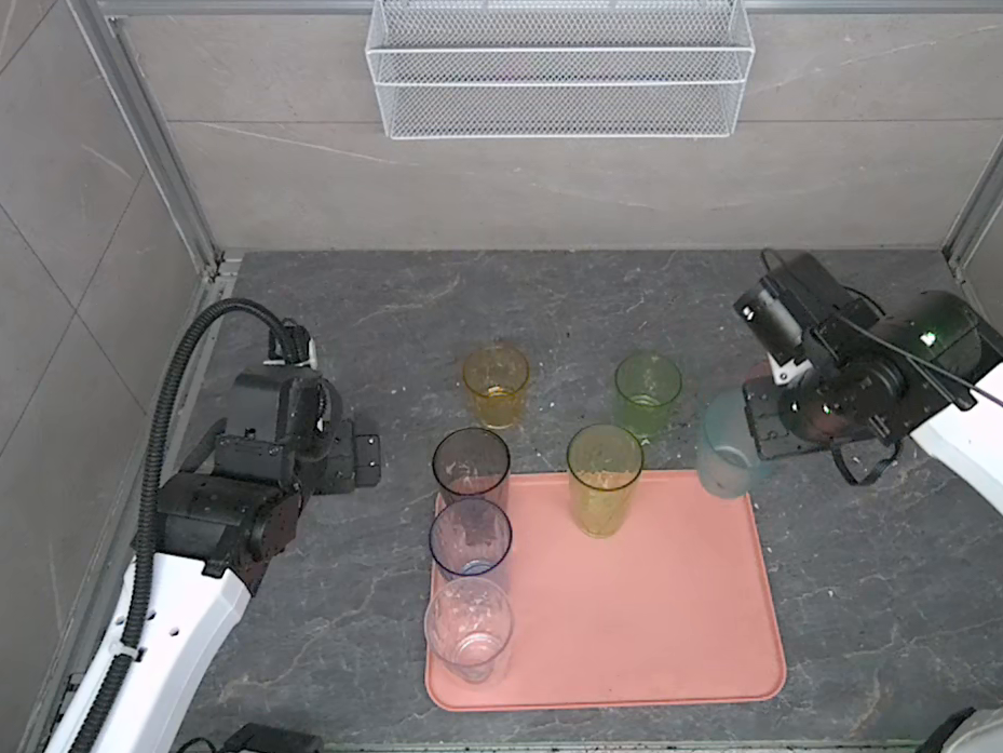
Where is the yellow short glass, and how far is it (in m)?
(499, 399), 0.972 m
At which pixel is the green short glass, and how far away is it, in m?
(645, 394), 1.044 m
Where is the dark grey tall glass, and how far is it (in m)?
(477, 460), 0.812 m
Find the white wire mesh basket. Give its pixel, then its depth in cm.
(432, 80), 90.3 cm
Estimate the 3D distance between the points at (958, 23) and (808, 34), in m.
0.19
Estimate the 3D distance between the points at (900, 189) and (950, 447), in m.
0.83
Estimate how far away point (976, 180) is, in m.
1.18
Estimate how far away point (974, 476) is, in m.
0.48
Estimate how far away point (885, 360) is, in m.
0.47
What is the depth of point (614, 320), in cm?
115.3
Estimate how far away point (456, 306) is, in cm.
117.4
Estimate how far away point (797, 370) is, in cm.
60.5
